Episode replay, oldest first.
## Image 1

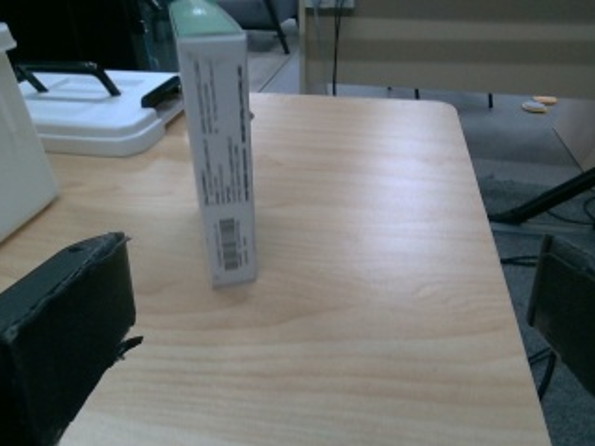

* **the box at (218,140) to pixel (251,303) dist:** 96 millimeters
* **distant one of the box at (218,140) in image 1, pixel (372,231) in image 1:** pixel (372,231) in image 1
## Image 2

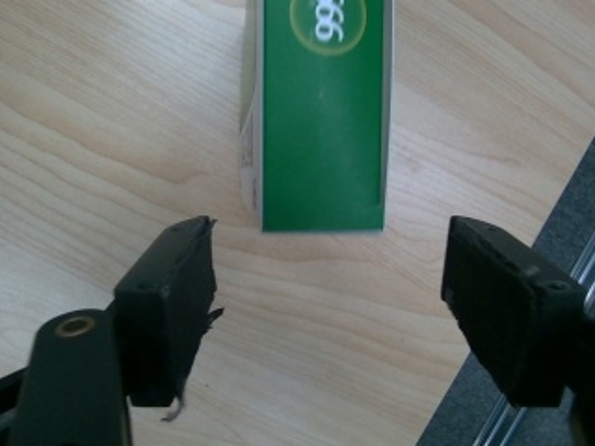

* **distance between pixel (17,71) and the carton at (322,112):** 196 millimeters
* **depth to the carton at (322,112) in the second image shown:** 87 millimeters
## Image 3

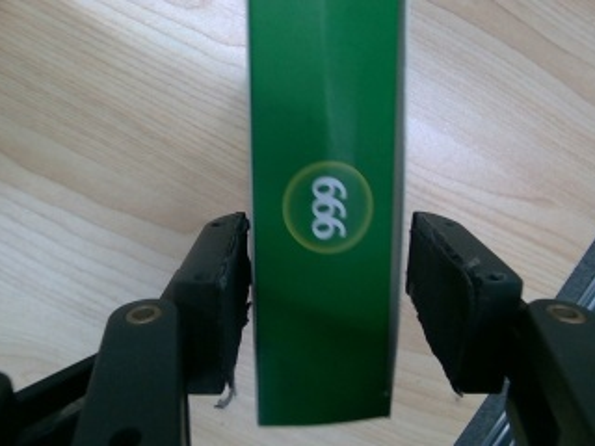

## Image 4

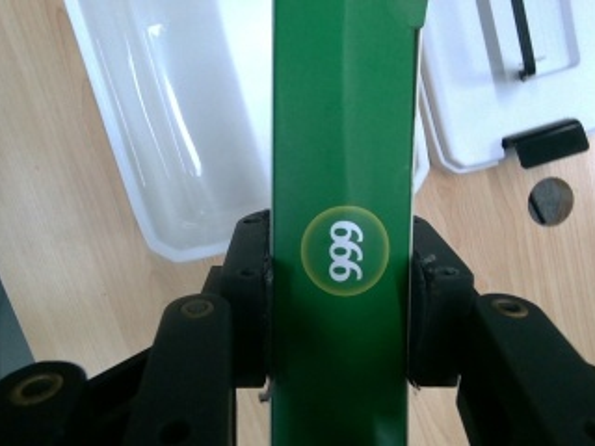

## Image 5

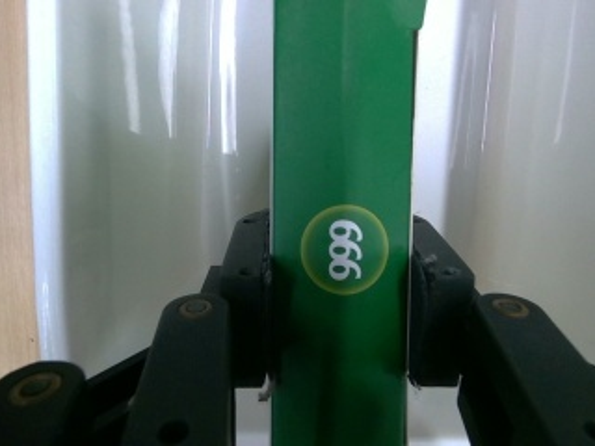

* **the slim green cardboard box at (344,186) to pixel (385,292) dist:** 23 millimeters
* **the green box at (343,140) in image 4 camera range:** 80 millimeters
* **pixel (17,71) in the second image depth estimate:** 203 millimeters
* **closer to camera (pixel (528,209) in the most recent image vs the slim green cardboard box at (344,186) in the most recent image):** the slim green cardboard box at (344,186) in the most recent image
